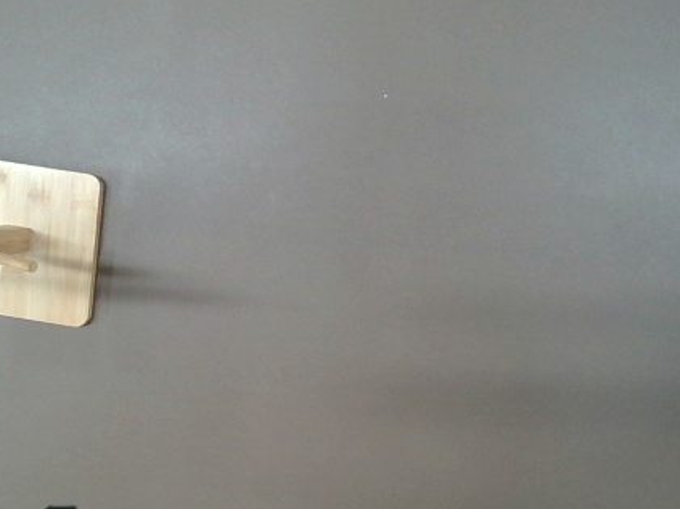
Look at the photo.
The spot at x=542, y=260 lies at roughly 0.654 m from the camera.
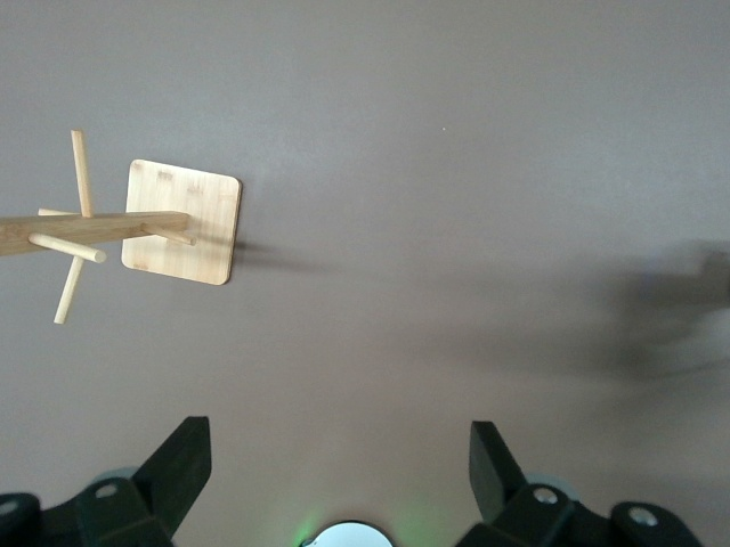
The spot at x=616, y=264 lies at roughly 0.640 m from the camera.
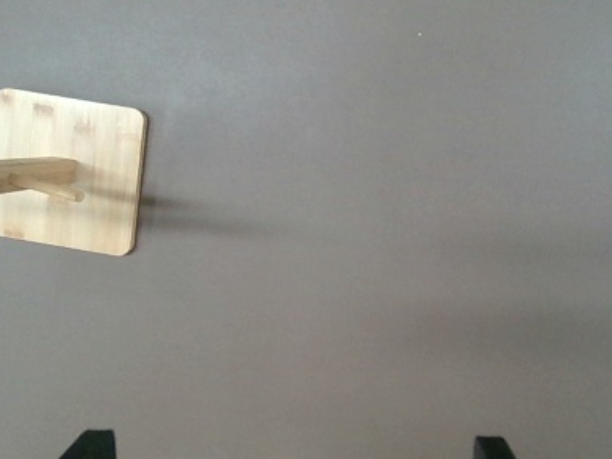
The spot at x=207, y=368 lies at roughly 0.687 m from the camera.
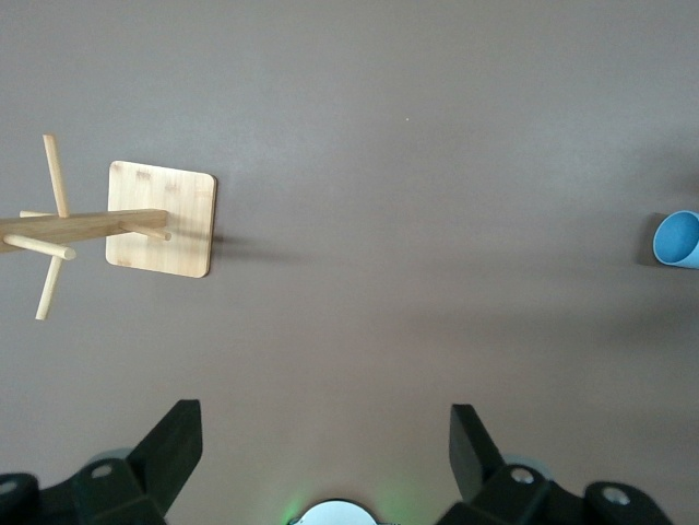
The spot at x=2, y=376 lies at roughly 0.701 m from the camera.
